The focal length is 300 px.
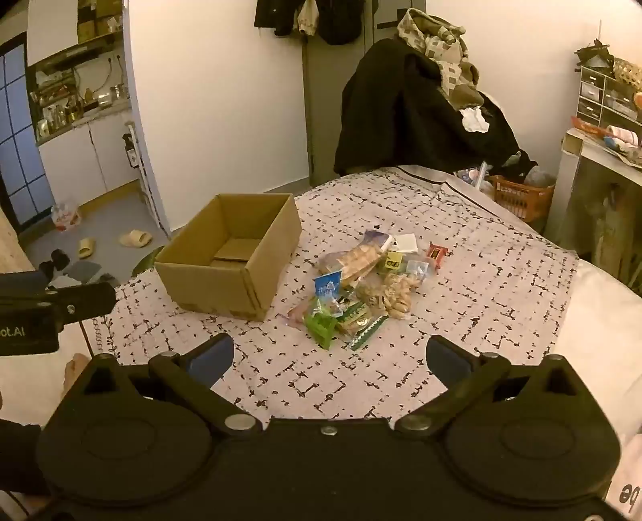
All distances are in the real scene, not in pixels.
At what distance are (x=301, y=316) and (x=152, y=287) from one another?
0.28m

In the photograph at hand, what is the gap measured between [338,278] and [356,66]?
4.100ft

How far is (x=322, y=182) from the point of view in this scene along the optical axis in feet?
5.79

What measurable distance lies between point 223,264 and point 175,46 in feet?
3.89

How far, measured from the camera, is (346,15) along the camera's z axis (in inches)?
38.65

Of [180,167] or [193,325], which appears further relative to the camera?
[180,167]

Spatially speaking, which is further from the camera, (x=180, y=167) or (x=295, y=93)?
(x=295, y=93)

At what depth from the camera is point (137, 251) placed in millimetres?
1360

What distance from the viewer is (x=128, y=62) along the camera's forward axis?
0.89 metres

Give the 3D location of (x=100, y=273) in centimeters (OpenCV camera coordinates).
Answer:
(-118.8, 4.8, 122.1)

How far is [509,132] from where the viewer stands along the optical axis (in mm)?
674

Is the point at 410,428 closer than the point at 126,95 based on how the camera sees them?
Yes

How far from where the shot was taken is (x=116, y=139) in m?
1.80

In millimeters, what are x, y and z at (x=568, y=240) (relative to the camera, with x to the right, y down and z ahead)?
(758, -74, 726)

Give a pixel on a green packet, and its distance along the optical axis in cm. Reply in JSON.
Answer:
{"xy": [321, 327], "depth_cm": 34.8}

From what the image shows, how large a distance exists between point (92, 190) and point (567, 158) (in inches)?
110.74

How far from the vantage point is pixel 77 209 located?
172.4 centimetres

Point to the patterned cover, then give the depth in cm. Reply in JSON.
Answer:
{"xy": [481, 305], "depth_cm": 37.7}

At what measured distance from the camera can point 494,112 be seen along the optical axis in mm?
679

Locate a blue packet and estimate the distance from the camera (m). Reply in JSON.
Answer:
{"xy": [328, 287], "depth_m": 0.389}

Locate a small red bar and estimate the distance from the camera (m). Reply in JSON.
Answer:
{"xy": [437, 253], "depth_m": 0.468}

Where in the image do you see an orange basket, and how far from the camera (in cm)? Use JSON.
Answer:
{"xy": [521, 196], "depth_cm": 54.2}
